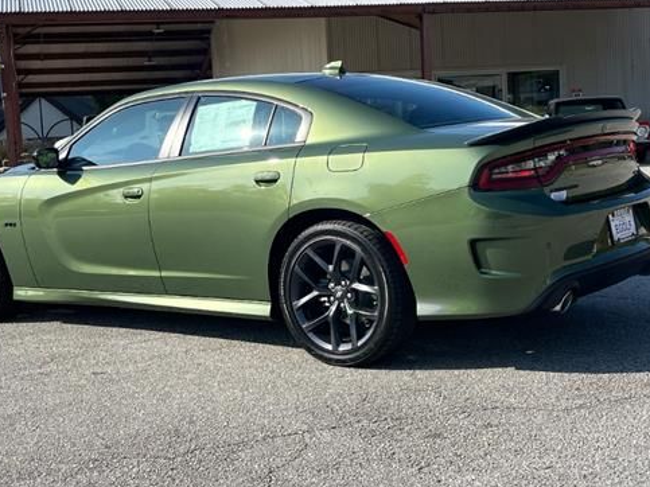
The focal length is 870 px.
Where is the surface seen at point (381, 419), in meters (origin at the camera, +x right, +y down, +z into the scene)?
(0.24, 0.76, 3.76)

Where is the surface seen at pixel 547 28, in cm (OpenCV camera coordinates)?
(558, -540, 2178)

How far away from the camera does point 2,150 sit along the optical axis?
2745 centimetres

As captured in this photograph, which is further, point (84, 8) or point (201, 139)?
point (84, 8)

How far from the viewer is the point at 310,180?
439cm

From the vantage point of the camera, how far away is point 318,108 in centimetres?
458

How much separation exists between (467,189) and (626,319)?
5.67ft

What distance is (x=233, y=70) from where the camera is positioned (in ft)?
71.4

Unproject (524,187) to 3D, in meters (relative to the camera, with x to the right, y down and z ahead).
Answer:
(0.93, -0.26, 4.05)

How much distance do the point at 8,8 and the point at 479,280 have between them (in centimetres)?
1252

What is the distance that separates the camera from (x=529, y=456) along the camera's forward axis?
10.9 feet

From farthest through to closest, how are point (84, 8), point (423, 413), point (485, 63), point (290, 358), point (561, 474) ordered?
point (485, 63) > point (84, 8) > point (290, 358) > point (423, 413) > point (561, 474)

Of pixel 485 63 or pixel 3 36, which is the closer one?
pixel 3 36

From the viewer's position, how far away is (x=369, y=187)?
4.23m

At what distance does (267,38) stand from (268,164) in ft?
56.5

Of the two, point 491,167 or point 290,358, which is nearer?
point 491,167

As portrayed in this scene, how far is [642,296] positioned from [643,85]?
18.7 metres

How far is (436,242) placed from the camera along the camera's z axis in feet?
13.4

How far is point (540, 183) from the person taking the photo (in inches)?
161

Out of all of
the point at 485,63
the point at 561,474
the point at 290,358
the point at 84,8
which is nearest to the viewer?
the point at 561,474

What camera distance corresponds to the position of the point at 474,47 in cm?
2131

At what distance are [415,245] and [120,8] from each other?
11962mm

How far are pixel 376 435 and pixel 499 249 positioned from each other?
105 cm
